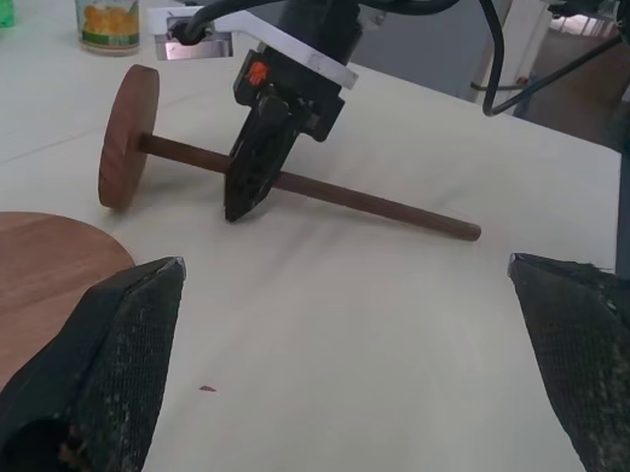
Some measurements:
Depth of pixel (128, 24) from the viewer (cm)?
About 47.8 centimeters

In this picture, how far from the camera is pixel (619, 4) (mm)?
About 247 millimeters

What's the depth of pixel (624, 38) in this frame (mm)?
About 261 millimeters

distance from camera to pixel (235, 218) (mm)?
About 289 millimeters

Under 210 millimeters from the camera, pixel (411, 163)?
No

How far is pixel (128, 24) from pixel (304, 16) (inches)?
About 12.3 inches

